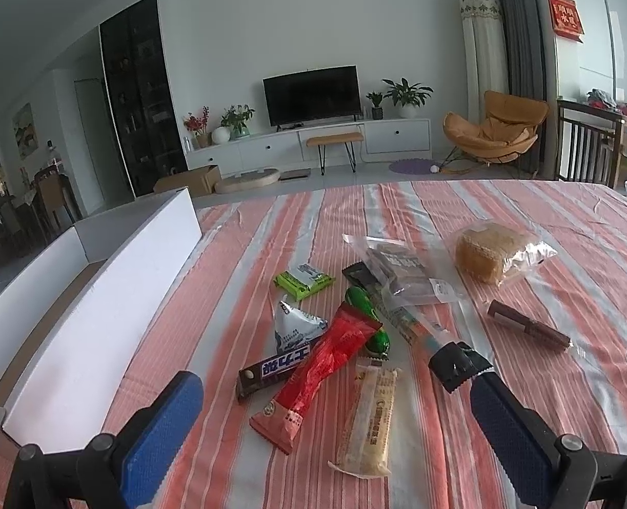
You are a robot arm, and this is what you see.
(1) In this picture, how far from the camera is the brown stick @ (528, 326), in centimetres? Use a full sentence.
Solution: The range from the camera to the brown stick @ (528, 326) is 25.0 cm.
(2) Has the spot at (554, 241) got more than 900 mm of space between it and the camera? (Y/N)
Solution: N
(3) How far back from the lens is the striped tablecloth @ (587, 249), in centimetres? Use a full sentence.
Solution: Along the camera's viewing axis, the striped tablecloth @ (587, 249) is 36.3 cm out.
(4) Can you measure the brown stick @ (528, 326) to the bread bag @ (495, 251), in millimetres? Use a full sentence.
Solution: The straight-line distance between the brown stick @ (528, 326) and the bread bag @ (495, 251) is 95 mm.
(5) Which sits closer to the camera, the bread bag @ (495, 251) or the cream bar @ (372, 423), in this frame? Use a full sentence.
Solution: Between the bread bag @ (495, 251) and the cream bar @ (372, 423), the one more in the foreground is the cream bar.
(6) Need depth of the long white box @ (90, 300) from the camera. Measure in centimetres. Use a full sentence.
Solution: The distance from the camera to the long white box @ (90, 300) is 26.0 cm.
